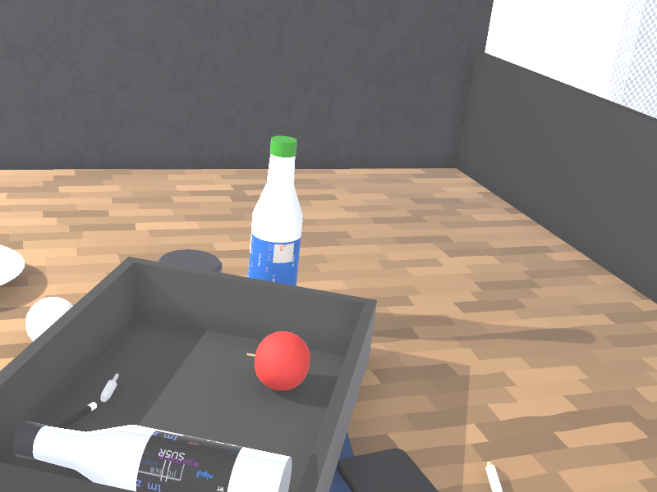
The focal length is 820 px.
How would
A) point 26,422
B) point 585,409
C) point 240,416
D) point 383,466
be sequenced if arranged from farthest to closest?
point 585,409
point 240,416
point 383,466
point 26,422

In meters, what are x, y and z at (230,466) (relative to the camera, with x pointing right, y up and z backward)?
(-0.079, -0.177, -0.659)

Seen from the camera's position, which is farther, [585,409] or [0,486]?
[585,409]

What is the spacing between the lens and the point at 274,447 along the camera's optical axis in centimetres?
78.2

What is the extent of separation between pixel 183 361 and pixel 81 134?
0.701m

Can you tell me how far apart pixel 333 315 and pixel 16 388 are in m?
0.354

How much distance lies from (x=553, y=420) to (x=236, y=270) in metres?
0.484

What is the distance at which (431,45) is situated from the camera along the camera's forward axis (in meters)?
1.613

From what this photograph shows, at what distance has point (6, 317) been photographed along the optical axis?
3.161 ft

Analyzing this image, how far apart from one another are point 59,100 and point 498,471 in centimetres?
101.4

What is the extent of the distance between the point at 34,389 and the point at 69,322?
7.8cm

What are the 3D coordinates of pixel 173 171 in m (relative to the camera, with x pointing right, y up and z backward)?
(-0.288, 0.138, -1.529)

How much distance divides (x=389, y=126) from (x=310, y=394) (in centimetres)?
88.8

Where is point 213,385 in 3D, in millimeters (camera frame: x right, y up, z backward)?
(-122, -148, -869)

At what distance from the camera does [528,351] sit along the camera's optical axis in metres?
1.018

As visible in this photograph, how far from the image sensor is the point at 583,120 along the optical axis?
1336 millimetres

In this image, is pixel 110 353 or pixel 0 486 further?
pixel 110 353

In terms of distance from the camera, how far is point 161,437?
26.77 inches

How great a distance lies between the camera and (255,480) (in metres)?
0.652

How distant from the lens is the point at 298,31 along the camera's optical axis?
59.70 inches

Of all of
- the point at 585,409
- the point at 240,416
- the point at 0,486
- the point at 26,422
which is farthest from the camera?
the point at 585,409

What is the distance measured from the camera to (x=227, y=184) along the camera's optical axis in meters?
1.495

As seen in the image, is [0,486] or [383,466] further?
[383,466]
